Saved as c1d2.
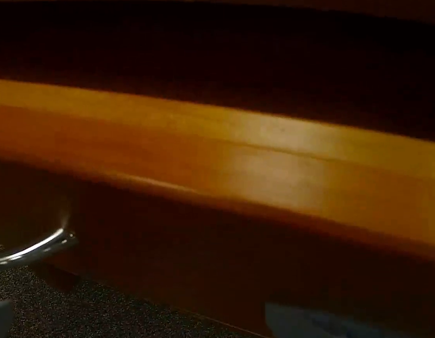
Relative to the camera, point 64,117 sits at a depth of 3.7 in.
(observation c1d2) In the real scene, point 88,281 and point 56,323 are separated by 3.8 in, point to point.
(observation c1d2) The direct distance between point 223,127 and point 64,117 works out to 1.7 in.
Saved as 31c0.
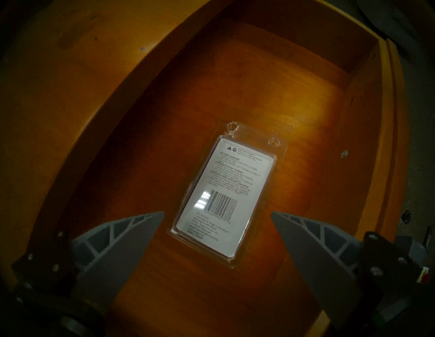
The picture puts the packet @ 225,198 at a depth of 5.8 in.
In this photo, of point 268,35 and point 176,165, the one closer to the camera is point 176,165.
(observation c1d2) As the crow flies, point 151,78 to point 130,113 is 5.4 in.
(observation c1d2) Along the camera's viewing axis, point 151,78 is 8.8 in out.
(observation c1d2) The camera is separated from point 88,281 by 26.9 in.
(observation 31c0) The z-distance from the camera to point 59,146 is 2.7 in.
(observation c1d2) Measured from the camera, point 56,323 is 25.0 in away.
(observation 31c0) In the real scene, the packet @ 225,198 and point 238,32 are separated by 9.3 in, point to point.
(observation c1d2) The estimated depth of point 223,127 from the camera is 3.4 in.
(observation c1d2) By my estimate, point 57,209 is 4.3 in from the camera.
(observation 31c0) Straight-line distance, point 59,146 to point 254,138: 6.4 in.
